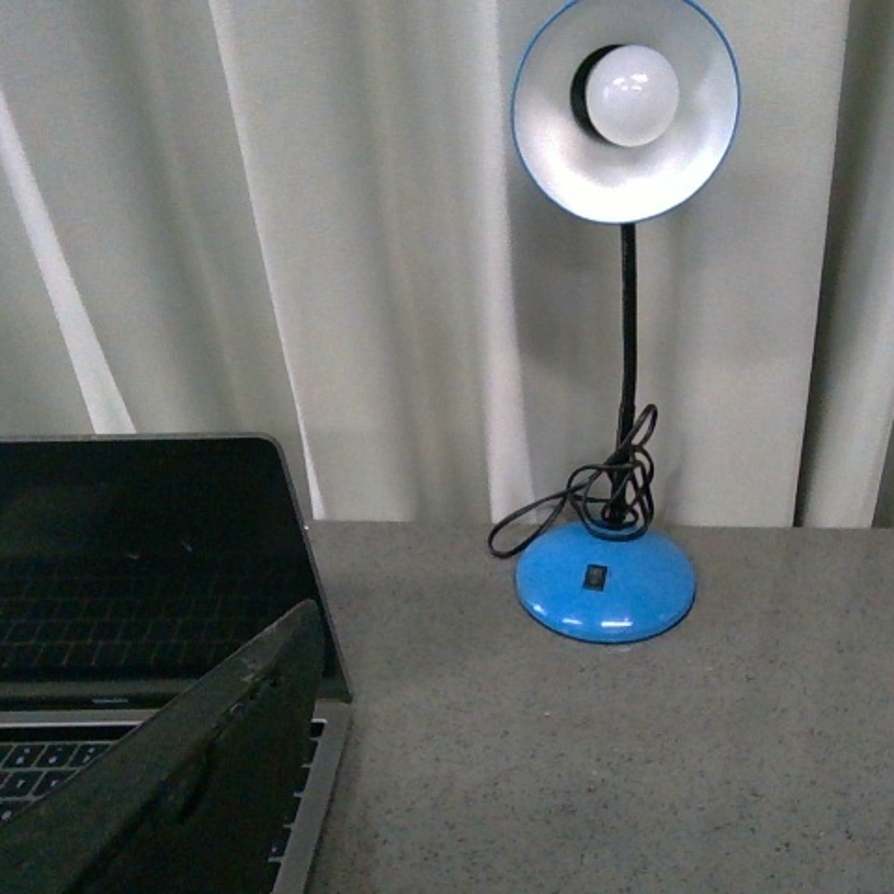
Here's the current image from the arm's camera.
Query: To blur out the laptop at (86, 623) for privacy, which half of the image can stay sharp, left or right?
Result: right
Query: With x set to the laptop at (86, 623)'s center column, would img[:, x:] contain the lamp at (628, 92)'s center?
Result: yes
